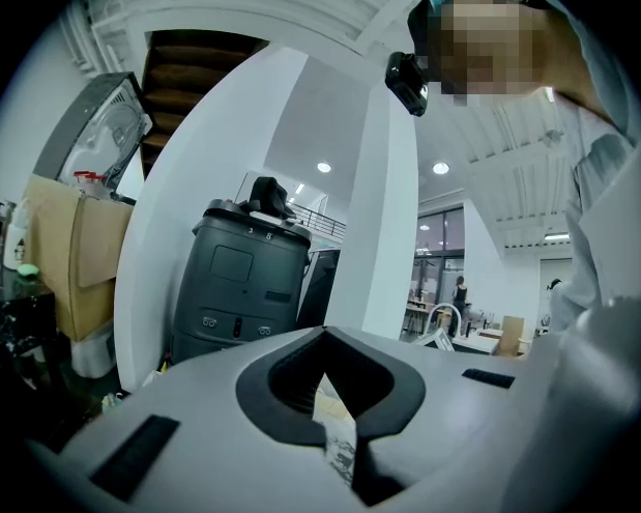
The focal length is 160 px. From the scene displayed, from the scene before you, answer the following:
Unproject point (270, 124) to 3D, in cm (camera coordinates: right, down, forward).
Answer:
(-71.8, -187.3, 176.3)

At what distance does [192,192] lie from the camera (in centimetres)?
61.3

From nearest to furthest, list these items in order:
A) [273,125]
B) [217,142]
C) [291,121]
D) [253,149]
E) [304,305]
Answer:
[217,142]
[304,305]
[253,149]
[273,125]
[291,121]

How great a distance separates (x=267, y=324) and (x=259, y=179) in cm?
67.0

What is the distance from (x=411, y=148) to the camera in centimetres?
60.6

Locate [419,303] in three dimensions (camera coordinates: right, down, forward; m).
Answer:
(2.193, 1.047, 3.038)

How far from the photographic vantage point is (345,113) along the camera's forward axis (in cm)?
312.7

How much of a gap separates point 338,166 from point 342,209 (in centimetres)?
194.5

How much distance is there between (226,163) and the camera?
0.926m

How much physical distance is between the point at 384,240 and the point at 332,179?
5809mm

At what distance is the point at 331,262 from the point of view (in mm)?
997

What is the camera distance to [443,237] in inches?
184.50

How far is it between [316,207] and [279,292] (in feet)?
20.095

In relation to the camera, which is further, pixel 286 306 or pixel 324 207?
pixel 324 207

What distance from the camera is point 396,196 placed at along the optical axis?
1.739 feet

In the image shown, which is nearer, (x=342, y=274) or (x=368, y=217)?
(x=368, y=217)

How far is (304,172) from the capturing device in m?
5.466

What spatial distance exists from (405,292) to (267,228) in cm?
60.9

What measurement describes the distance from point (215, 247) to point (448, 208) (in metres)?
6.629

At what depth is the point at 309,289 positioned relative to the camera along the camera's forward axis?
112.1 centimetres

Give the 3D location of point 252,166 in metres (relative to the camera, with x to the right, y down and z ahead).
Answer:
(-0.937, -1.225, 1.847)

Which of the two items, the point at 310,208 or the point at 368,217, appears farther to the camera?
the point at 310,208

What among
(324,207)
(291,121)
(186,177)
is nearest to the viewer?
(186,177)
